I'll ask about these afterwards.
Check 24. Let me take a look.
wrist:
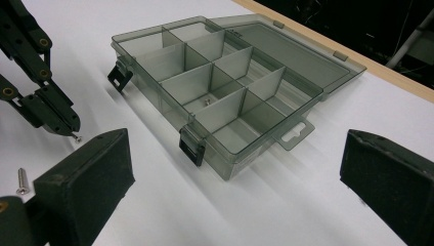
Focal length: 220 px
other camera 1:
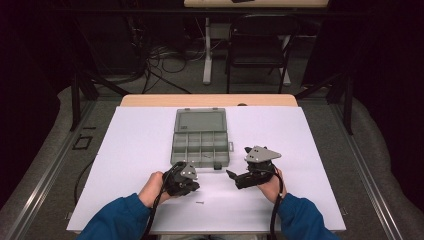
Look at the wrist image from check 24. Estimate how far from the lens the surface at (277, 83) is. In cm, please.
25 cm
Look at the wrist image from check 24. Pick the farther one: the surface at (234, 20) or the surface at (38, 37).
The surface at (234, 20)
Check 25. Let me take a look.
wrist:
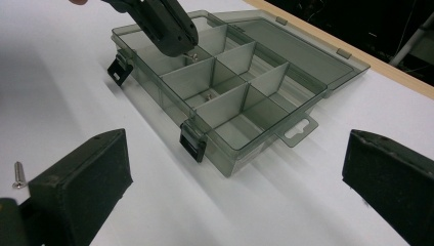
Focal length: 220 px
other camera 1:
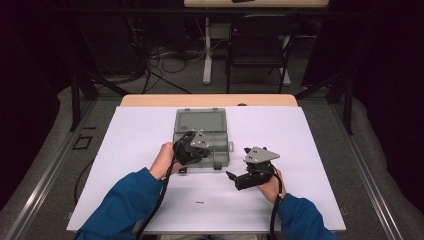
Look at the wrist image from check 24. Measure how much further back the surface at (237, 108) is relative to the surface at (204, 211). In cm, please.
5 cm
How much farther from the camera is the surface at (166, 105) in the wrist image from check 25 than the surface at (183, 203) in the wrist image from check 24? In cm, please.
4 cm
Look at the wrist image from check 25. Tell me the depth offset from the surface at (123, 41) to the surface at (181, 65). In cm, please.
5 cm
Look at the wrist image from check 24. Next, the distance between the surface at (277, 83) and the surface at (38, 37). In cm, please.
22 cm
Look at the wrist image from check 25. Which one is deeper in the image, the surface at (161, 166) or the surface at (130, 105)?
The surface at (130, 105)
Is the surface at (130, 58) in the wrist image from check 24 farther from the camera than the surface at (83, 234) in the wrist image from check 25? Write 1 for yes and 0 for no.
1
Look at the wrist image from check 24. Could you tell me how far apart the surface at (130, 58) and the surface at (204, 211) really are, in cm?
16 cm
